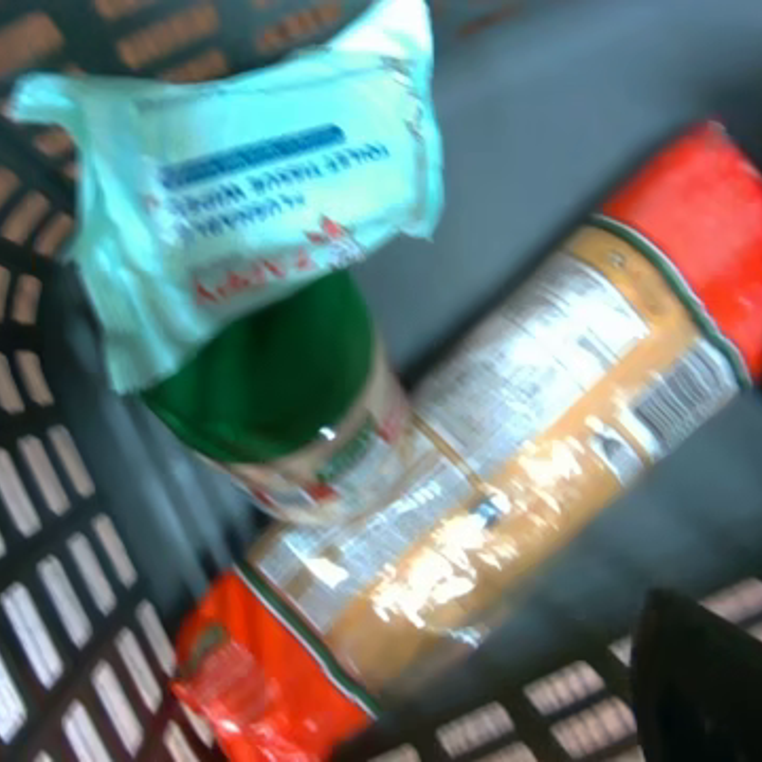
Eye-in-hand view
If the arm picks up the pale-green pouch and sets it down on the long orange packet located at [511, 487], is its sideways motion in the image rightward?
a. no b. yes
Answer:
b
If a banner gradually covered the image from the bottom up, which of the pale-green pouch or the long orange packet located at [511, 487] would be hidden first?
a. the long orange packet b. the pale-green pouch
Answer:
a
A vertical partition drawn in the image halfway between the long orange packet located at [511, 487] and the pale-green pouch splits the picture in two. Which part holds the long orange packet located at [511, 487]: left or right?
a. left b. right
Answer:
b
